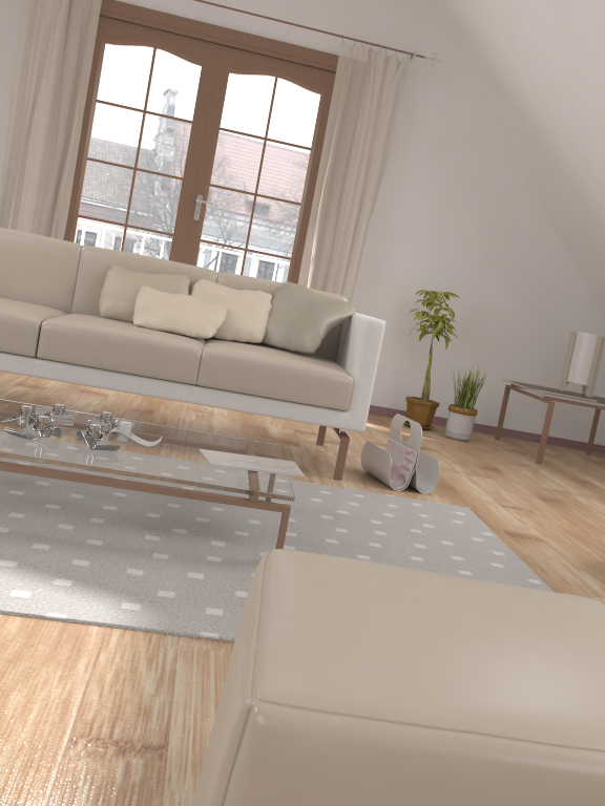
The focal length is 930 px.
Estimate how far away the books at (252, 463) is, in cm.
260.0
